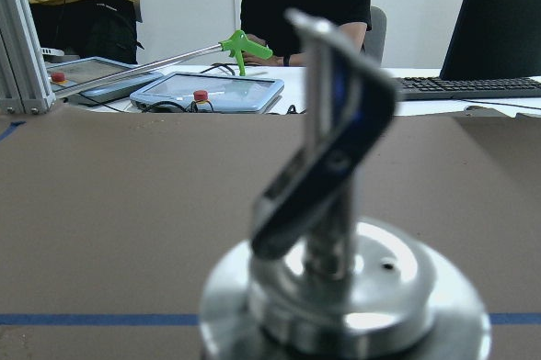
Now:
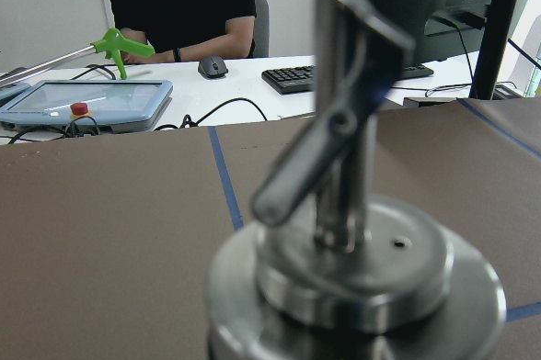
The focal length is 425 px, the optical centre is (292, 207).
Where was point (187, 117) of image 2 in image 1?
[292, 107]
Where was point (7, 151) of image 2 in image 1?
[138, 118]
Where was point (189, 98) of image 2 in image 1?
[298, 98]
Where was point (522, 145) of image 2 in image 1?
out of view
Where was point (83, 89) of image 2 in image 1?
[206, 82]
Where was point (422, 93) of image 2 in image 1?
[539, 111]
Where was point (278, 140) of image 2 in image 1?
hidden
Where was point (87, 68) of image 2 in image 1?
[212, 66]
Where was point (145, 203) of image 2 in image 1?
[244, 169]
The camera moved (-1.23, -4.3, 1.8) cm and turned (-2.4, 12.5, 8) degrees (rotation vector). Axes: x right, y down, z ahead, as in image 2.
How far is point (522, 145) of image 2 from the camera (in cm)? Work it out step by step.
In image 1: out of view, so can't triangulate
Estimated depth: about 57.1 cm
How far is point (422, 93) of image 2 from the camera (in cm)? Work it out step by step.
In image 1: (539, 111)
Lens distortion: small
With the camera's turn undone = (539, 111) rotated by (2.4, -12.5, -8) degrees = (414, 77)
Parallax in y = 77 - 93 = -16 px
Pixels from centre = 77 - 207 = -130 px
Depth = (focal length * move down - pixels from centre * move ahead) / parallax = (425 * (-4.3) - (-130) * 1.8) / (-16) = (-1827.5 - (-234)) / (-16) = -1593.5 / (-16) = 99.6 cm
